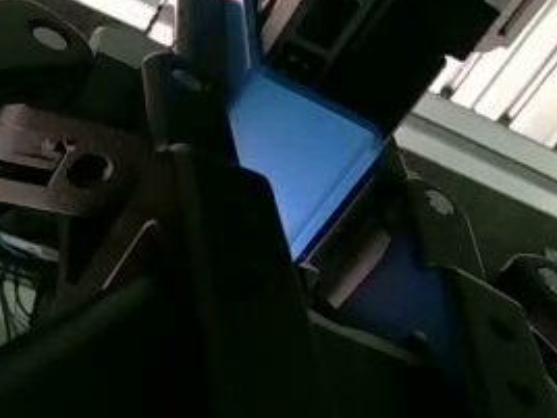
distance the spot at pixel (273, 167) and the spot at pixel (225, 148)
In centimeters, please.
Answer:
It comes to 2.5 centimeters.
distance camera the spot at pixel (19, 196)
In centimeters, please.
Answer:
Its depth is about 10.4 centimeters.
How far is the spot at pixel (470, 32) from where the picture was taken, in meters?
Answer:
The camera is 0.121 meters from the spot at pixel (470, 32).
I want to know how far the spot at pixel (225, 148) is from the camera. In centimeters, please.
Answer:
The spot at pixel (225, 148) sits about 10.7 centimeters away.
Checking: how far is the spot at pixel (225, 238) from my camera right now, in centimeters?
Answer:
8.7 centimeters.
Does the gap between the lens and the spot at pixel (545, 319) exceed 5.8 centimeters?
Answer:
Yes
